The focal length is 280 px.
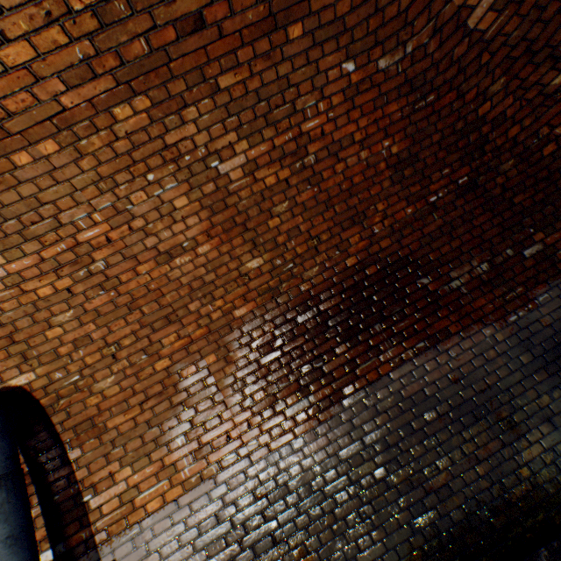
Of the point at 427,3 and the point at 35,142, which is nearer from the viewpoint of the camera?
the point at 35,142

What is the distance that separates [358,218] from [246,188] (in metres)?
1.21

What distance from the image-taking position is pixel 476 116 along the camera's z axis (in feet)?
9.57

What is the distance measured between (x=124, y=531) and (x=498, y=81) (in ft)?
18.0

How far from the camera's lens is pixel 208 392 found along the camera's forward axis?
2.83 m

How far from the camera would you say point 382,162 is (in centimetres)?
286

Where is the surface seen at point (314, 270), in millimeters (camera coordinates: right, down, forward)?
(355, -106, 2953)

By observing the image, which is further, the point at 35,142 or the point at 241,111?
the point at 241,111

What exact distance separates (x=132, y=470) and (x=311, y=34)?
4000 mm

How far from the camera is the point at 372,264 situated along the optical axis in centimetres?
301

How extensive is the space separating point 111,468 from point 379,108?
420 cm

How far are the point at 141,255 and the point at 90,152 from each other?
2.90 ft

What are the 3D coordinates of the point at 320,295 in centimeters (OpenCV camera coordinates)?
(42, 16, 297)

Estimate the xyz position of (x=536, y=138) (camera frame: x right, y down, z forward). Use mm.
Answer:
(2746, -1525, 3004)

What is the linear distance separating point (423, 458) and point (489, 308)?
5.35ft

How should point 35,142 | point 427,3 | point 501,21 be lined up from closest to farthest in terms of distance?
point 35,142 < point 427,3 < point 501,21

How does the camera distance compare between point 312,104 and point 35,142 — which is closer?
point 35,142

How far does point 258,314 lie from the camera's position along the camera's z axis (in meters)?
2.91

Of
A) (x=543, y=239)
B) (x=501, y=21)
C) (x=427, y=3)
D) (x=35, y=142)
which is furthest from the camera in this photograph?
(x=543, y=239)

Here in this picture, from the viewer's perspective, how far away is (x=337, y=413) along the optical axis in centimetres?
274

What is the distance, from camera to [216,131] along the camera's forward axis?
2.24 m

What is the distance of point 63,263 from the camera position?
2.37m

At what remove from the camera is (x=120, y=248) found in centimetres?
247
